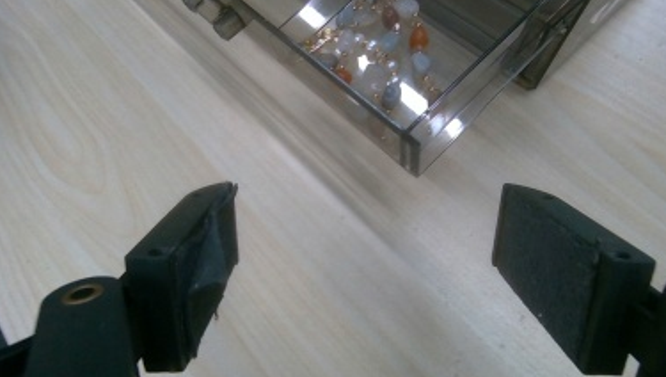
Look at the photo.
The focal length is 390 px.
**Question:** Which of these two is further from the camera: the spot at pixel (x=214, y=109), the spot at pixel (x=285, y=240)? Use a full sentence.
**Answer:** In this photo, of the spot at pixel (x=214, y=109) and the spot at pixel (x=285, y=240), the more distant one is the spot at pixel (x=214, y=109).

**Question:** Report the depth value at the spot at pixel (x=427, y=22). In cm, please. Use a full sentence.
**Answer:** The estimated depth of the spot at pixel (x=427, y=22) from the camera is 20.6cm.

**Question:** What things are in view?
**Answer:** A black two-fingered gripper, a clear drawer holding a beaded item, and a light wood-grain surface.

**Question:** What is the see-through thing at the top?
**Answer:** A clear plastic drawer

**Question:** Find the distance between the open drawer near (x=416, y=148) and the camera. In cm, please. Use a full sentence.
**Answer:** Relative to the camera, the open drawer near (x=416, y=148) sits at a depth of 12.4cm.

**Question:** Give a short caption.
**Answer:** Robot gripper near an open drawer of beads

